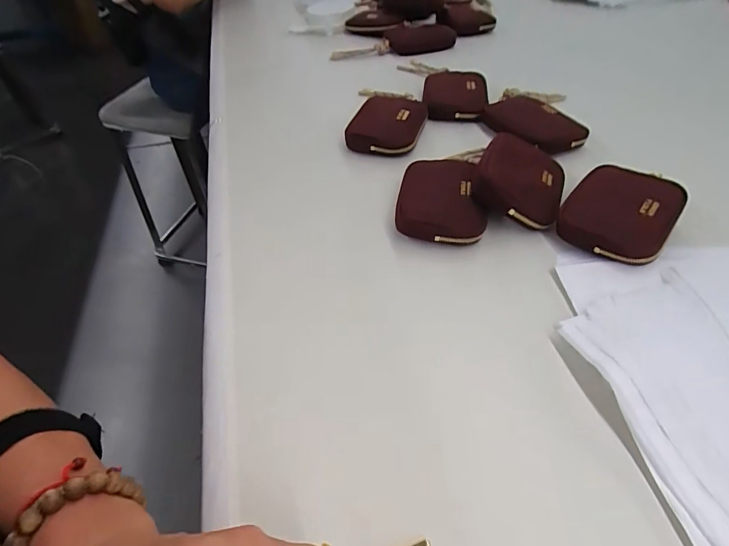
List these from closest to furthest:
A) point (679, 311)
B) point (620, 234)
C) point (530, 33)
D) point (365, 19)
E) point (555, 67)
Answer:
point (679, 311)
point (620, 234)
point (365, 19)
point (530, 33)
point (555, 67)

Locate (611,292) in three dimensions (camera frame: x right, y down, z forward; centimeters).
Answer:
(19.1, 1.5, 34.0)

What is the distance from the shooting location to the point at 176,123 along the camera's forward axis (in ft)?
3.49

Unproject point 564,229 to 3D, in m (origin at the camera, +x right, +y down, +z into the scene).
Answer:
(0.172, -0.038, 0.377)

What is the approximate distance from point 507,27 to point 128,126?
0.90 m

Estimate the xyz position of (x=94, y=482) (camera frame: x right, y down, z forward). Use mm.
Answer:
(-134, 104, 212)

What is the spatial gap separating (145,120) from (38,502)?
41.95 inches

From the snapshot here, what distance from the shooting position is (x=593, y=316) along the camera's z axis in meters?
0.33

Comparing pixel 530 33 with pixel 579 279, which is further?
pixel 530 33

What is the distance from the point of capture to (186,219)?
1.67m

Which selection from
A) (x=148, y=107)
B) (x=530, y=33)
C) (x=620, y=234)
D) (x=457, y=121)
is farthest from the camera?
(x=148, y=107)

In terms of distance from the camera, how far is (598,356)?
295 millimetres

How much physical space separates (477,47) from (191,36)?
553mm

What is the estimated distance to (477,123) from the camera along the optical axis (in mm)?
549

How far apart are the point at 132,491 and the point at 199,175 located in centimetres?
105.5

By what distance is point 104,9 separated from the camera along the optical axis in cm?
94.5

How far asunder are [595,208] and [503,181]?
0.08 meters

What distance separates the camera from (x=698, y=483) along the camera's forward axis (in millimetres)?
245

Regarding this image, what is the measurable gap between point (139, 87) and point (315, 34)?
1.842 feet

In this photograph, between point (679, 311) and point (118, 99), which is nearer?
point (679, 311)

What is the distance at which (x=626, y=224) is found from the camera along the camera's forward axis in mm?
360

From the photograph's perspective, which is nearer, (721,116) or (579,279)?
(579,279)

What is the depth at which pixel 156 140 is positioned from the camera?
5.677ft
